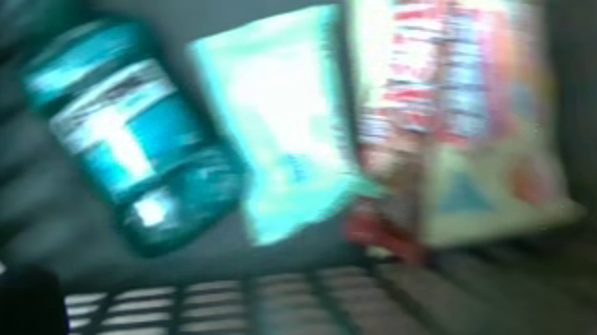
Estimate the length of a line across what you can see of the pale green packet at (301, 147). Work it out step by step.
Actual size ≈ 13.1 cm
Edges: (259, 18), (325, 217)
Size in the image = √((325 - 259)² + (217 - 18)²) = 210 px
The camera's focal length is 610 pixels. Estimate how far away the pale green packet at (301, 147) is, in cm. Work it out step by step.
Distance from the camera = focal length × actual size / size in the image = 610 × 13.1 / 210 = 38.1 cm
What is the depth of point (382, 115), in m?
0.38
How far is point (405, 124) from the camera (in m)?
0.38
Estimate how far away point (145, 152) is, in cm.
33.1
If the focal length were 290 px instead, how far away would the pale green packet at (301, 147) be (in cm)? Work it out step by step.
Distance from the camera = focal length × actual size / size in the image = 290 × 13.1 / 210 = 18.1 cm
